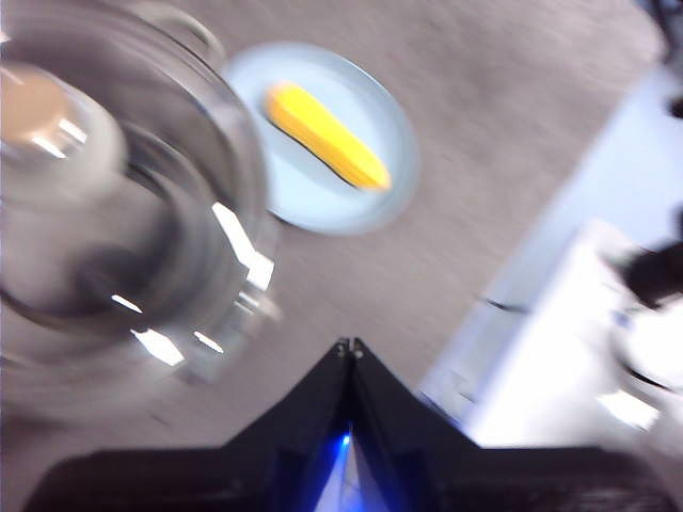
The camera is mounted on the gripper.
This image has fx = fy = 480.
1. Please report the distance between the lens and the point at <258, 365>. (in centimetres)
40.5cm
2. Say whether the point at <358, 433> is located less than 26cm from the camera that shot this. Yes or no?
yes
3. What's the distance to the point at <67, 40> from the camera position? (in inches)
12.3in
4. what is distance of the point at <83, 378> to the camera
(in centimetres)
25.3cm
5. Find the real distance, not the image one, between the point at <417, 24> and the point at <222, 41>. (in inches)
9.5in
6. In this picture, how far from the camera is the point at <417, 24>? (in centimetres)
59.1cm
